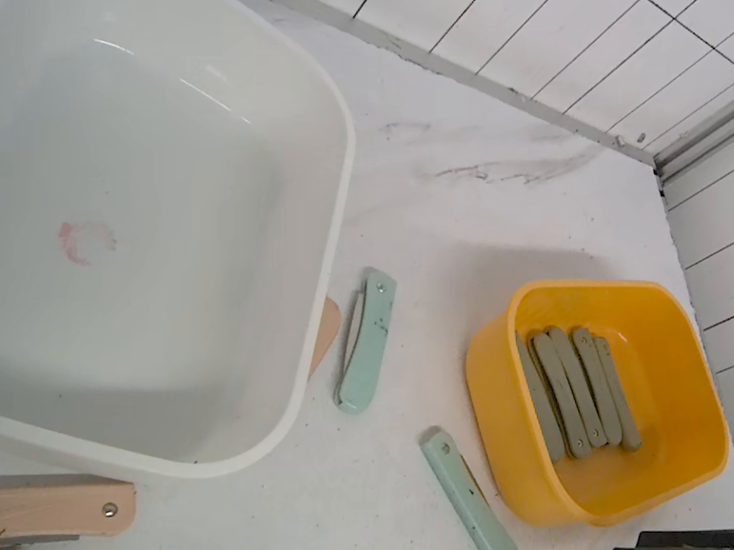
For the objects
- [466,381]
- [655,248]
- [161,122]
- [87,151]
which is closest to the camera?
[87,151]

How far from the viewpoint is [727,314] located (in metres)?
0.732

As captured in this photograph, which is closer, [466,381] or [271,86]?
[271,86]

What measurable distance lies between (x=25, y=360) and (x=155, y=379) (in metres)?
0.053

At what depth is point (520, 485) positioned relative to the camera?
399mm

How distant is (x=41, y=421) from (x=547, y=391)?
330 millimetres

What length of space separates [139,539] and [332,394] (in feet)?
0.412

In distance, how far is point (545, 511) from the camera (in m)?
0.391

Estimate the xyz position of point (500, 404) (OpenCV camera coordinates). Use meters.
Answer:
(0.089, 0.080, 0.406)

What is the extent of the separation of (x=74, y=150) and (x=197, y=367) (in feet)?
0.394

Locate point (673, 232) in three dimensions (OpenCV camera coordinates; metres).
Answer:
(0.412, -0.054, 0.809)

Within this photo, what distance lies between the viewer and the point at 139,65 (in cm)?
41.7

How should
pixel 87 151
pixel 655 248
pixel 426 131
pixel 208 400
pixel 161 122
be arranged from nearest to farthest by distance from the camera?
pixel 208 400 → pixel 87 151 → pixel 161 122 → pixel 426 131 → pixel 655 248

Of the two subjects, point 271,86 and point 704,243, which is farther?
point 704,243

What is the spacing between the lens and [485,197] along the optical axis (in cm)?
55.0

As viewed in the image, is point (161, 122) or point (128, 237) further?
point (161, 122)

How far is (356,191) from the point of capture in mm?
469

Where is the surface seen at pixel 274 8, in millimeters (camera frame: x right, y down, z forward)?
(-58, -174, 503)

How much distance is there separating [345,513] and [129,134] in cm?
22.8

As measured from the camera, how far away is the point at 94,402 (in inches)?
12.74

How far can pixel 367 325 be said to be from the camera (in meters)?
0.412

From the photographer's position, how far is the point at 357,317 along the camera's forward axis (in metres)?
0.414

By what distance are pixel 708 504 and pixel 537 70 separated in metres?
0.441
